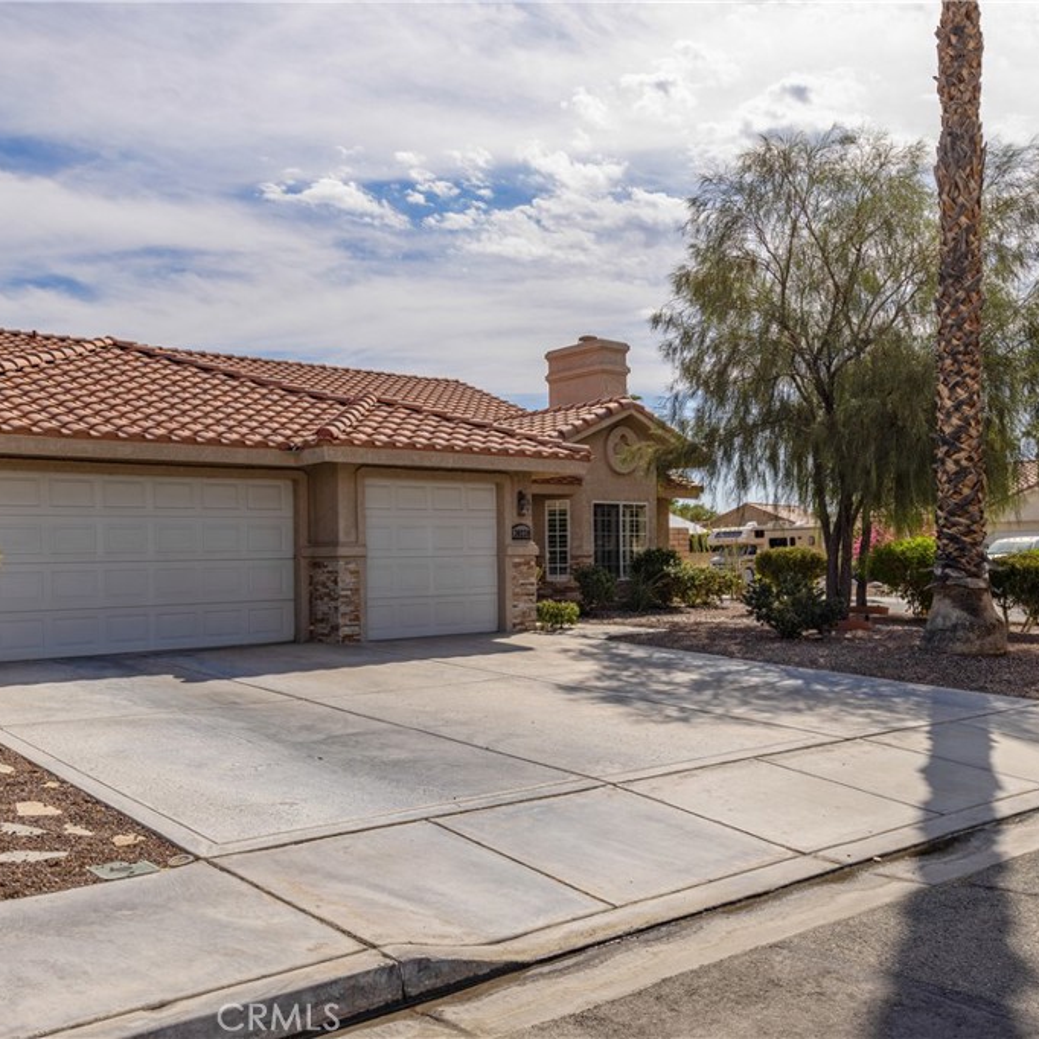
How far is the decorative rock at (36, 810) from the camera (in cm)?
703.7
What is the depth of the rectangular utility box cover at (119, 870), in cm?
602.3
